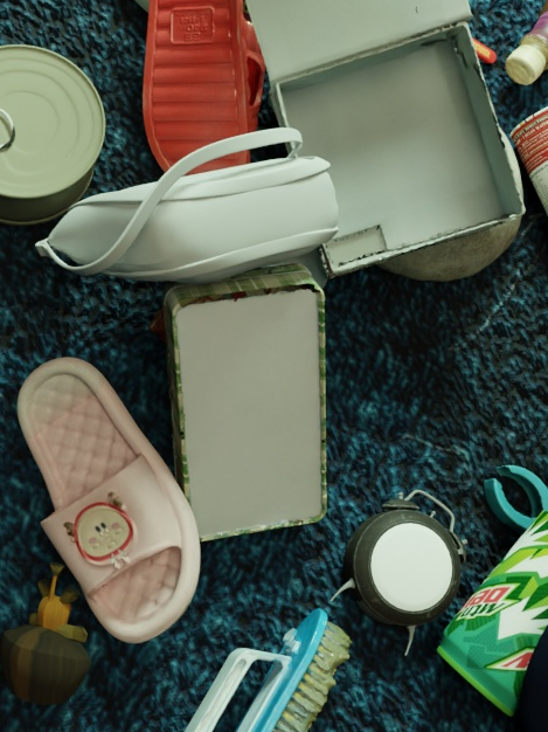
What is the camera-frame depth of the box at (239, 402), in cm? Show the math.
Opposite edges: (234, 278), (271, 530)
True size parallel to the image plane ≈ 19.1 cm
Size in pixels = √((271 − 234)² + (530 − 278)²) = 255 px
Focal length ≈ 1070 px
Depth = focal length × true size / size in pixels = 1070 × 19.1 / 255 = 80.1 cm
